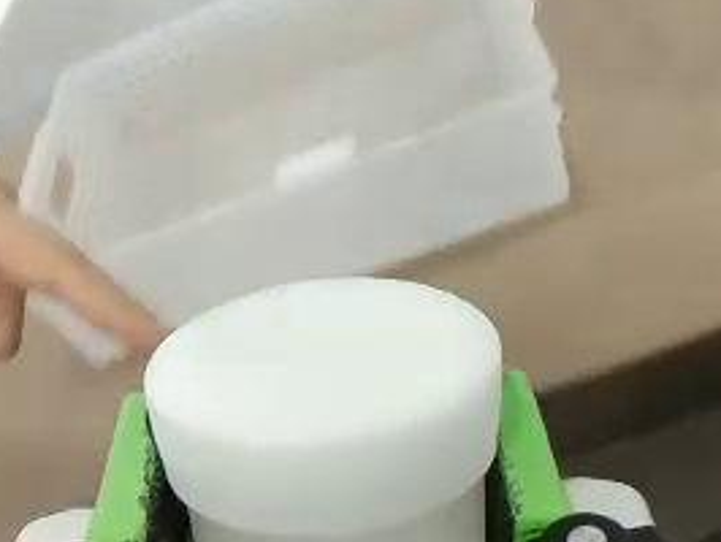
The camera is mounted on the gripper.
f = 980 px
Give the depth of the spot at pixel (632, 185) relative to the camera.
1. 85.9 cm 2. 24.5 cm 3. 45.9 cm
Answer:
3.
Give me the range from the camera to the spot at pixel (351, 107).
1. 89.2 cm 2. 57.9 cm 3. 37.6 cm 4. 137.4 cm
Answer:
2.
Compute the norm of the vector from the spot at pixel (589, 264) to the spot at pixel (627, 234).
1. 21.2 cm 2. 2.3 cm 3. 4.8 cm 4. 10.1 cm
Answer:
2.
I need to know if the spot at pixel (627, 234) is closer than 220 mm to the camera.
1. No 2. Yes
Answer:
1.
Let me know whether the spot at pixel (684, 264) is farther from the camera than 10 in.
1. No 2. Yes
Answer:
2.
